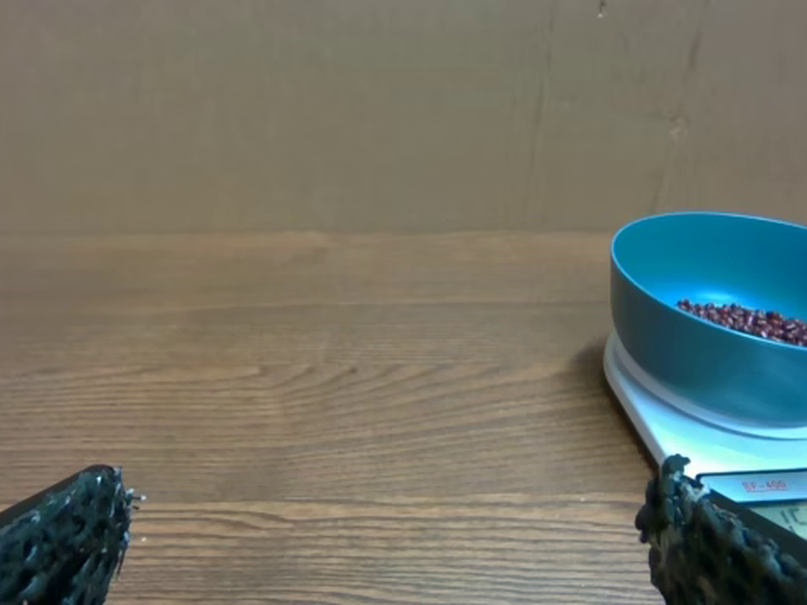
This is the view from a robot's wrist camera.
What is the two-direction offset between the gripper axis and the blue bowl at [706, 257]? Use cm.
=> right 22.3 cm, down 6.9 cm
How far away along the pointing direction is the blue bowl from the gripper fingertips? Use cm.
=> 29.2 cm
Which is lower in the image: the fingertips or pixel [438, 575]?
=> pixel [438, 575]
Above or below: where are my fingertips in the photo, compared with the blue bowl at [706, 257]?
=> below
